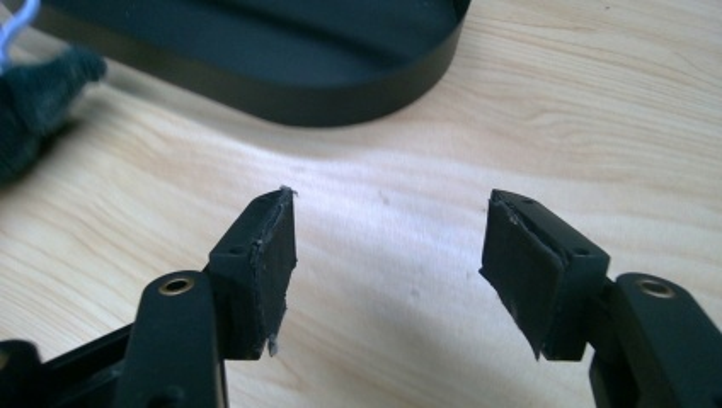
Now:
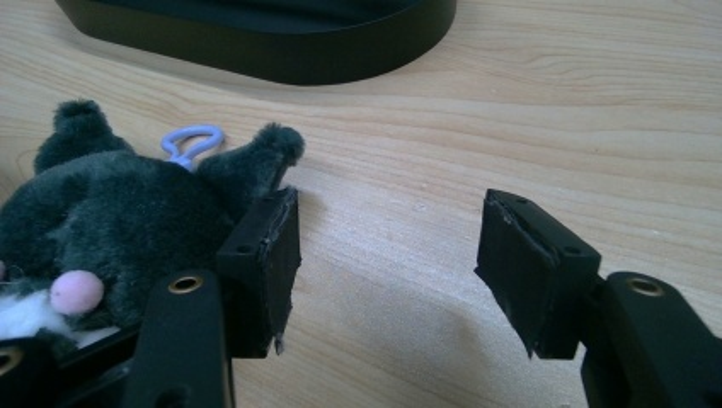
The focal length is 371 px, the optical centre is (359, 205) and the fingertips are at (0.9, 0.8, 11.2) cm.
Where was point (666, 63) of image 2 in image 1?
[662, 134]
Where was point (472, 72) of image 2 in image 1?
[472, 126]
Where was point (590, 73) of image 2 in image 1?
[590, 140]
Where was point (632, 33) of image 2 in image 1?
[633, 90]
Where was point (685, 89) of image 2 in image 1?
[676, 167]
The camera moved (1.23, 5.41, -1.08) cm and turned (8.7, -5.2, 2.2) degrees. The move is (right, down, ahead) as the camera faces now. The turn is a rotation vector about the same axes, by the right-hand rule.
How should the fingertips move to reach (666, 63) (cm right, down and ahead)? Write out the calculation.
Same point in image 1: (662, 134)
Lens distortion: small
Corrected for the turn = (662, 134) rotated by (-8.7, 5.2, -2.2) degrees = (713, 175)
Shift in y = 175 − 63 = 112 px
Pixels from centre = 175 − 205 = -30 px
Depth = (focal length × move down − pixels from centre × move ahead) / shift = (371 × 5.41 − (-30) × (-1.08)) / 112 = (2007.11 − 32.4) / 112 = 1974.71 / 112 = 17.6 cm
Right of the camera ≈ 14.7 cm
Down from the camera ≈ -6.8 cm
Offset = (right, down, depth) − fingertips = (14.7, -6.8, 17.6) − (0.9, 0.8, 11.2) = (13.8, -7.6, 6.4) cm
Would closing now pinch that exact spot? no
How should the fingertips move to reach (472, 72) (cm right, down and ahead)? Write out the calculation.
Same point in image 1: (472, 126)
Lens distortion: small
Corrected for the turn = (472, 126) rotated by (-8.7, 5.2, -2.2) degrees = (505, 177)
Shift in y = 177 − 72 = 105 px
Pixels from centre = 177 − 205 = -28 px
Depth = (focal length × move down − pixels from centre × move ahead) / shift = (371 × 5.41 − (-28) × (-1.08)) / 105 = (2007.11 − 30.24) / 105 = 1976.87 / 105 = 18.8 cm
Right of the camera = (x − centre x) × depth / focal length = (472 − 359) × 18.8 / 371 = 5.7 cm
Down from the camera = (y − centre y) × depth / focal length = (72 − 205) × 18.8 / 371 = -6.7 cm
Offset = (right, down, depth) − fingertips = (5.7, -6.7, 18.8) − (0.9, 0.8, 11.2) = (4.8, -7.5, 7.6) cm
Would closing now pinch that exact spot? no
